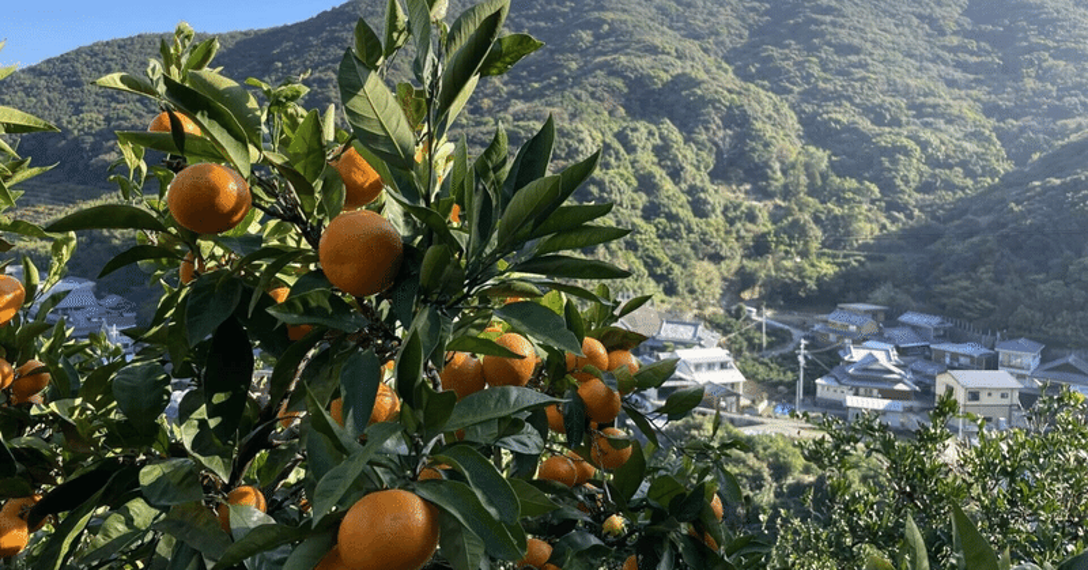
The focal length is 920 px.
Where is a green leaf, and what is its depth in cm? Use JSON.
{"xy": [108, 219], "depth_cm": 72.3}
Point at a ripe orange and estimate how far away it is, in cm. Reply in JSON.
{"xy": [361, 252], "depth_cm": 70.4}
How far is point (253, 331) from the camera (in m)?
0.739
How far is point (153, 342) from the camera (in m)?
0.775
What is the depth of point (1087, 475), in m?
1.005
